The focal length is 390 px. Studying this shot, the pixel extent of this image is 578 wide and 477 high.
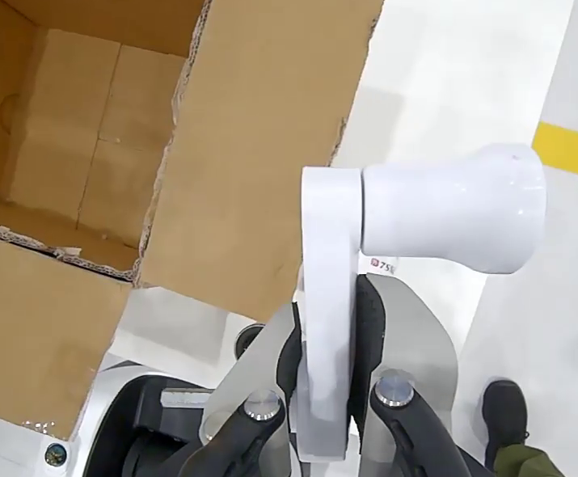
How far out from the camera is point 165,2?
359 millimetres

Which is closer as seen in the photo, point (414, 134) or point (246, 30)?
point (246, 30)

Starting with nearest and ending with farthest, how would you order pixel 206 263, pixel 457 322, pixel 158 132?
pixel 206 263 < pixel 457 322 < pixel 158 132

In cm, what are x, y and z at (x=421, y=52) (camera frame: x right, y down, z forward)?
(13.5, -19.6, 42.7)

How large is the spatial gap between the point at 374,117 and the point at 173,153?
22.8cm

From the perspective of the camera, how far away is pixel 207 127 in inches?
11.52

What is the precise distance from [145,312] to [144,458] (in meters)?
0.547

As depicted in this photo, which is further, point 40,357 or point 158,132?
point 158,132

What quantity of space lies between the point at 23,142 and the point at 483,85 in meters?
0.530

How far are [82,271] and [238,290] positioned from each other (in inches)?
4.93

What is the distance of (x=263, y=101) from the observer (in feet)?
0.929

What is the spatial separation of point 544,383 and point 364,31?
99.8cm

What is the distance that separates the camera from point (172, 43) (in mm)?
444

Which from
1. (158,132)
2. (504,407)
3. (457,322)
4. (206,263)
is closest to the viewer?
(206,263)

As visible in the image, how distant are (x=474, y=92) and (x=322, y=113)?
236mm

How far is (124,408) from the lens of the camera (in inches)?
31.41

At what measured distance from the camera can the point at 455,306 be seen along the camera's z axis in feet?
1.297

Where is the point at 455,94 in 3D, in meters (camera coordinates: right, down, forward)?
(0.170, -0.151, 0.416)

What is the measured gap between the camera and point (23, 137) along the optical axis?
1.686 feet

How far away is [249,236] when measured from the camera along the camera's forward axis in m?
0.271

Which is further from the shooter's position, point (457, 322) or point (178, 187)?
point (457, 322)

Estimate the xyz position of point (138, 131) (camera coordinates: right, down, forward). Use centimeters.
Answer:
(-17.4, -11.5, 48.4)

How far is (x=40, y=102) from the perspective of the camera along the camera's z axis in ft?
1.684
